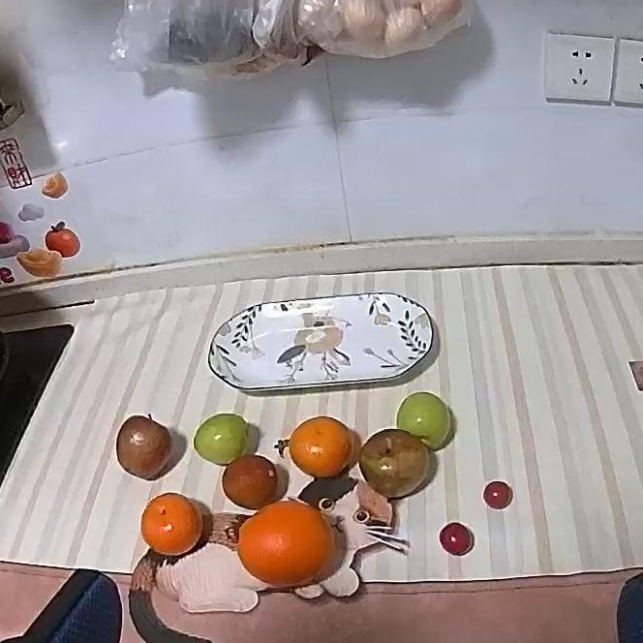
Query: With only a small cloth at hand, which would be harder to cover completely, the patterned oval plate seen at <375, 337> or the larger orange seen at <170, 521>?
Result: the patterned oval plate
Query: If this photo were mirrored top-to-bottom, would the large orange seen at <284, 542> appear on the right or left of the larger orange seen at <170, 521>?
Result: right
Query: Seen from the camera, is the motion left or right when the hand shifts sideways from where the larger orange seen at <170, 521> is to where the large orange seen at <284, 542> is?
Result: right
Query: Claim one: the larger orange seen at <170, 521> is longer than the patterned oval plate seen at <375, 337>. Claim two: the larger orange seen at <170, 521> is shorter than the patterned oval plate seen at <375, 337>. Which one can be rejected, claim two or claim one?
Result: claim one
